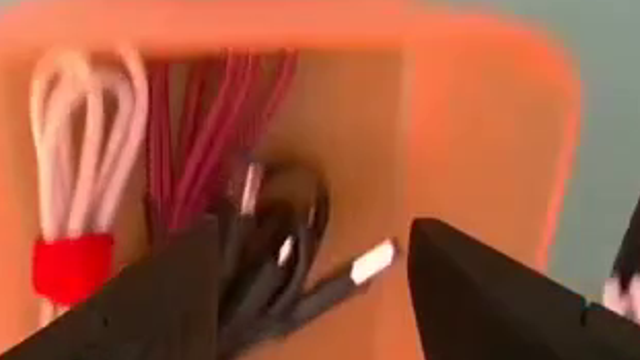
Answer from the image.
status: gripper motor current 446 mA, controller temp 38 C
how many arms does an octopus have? an octopus has eight arms.
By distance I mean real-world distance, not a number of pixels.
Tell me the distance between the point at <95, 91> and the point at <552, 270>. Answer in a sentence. The 3D distance between the point at <95, 91> and the point at <552, 270> comes to 20.2cm.
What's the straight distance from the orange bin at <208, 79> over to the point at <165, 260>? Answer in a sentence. The orange bin at <208, 79> and the point at <165, 260> are 10.5cm apart.
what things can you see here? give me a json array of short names ["orange bin", "white cable", "dark red cable", "black cable", "red strap", "black gripper jaws"]
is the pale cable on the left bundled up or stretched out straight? bundled up in loops
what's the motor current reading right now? the gripper motor current is 446 mA.
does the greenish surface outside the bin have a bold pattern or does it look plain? it looks plain, with no bold pattern on it.
